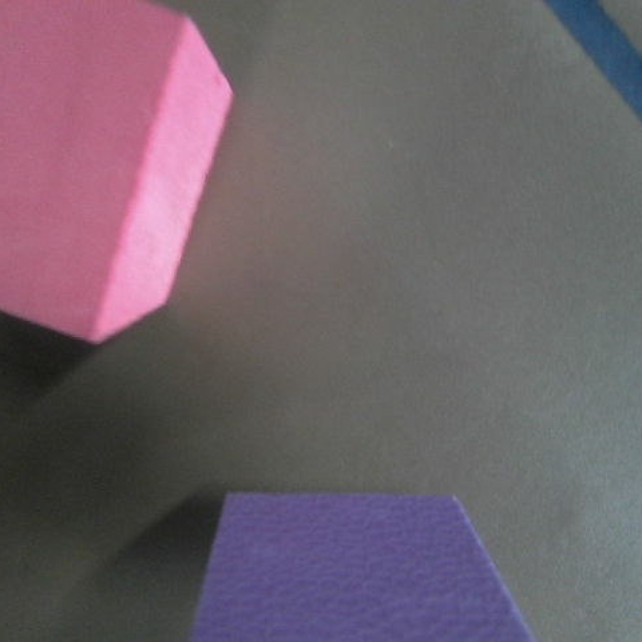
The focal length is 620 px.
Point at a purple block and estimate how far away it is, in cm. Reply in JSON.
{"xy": [305, 567], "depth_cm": 13.7}
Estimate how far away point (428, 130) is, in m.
0.167
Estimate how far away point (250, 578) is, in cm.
13.3
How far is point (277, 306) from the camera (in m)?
0.175
